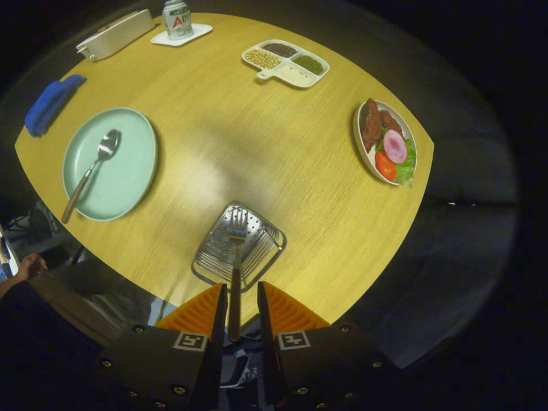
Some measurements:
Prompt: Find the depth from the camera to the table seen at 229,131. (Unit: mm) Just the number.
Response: 265

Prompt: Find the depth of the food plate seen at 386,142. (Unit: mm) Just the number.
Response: 308

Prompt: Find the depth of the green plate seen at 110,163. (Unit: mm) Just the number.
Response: 214

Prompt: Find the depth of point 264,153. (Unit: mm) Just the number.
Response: 282

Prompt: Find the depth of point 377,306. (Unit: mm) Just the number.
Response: 387

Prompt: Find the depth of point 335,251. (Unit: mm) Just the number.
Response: 340

